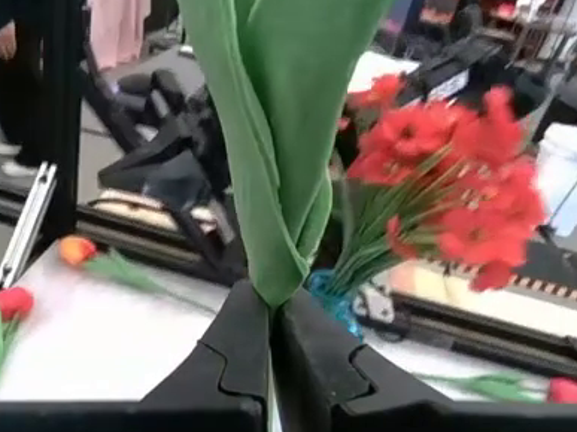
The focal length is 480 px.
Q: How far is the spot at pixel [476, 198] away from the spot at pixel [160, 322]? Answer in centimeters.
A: 36.2 centimeters
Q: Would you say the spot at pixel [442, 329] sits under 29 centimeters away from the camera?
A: No
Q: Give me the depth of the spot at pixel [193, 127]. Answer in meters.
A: 0.395 meters
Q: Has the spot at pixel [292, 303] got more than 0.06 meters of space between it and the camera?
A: Yes
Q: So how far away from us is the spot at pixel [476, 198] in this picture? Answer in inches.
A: 12.2 inches
